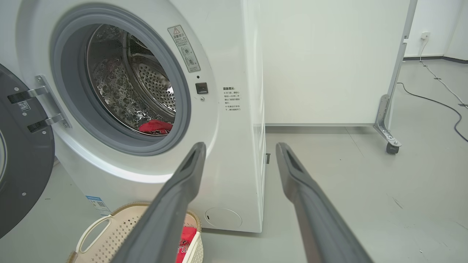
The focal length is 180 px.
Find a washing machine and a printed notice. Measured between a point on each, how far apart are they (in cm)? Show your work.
Washing machine: pixel (104, 74), depth ≈ 52.2 cm
Printed notice: pixel (231, 92), depth ≈ 30.5 cm
Difference across the image ≈ 39.7 cm
Depth difference = 52.2 - 30.5 = 21.7 cm
Distance = sqrt(difference across the image^2 + depth difference^2) = sqrt(39.7^2 + 21.7^2) = 45.2 cm
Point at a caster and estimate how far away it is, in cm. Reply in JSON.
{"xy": [392, 150], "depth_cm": 75.5}
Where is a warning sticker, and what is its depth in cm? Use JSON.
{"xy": [176, 31], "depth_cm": 28.5}
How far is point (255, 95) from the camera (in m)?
0.348
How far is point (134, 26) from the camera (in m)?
0.293
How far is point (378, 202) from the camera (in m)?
0.569
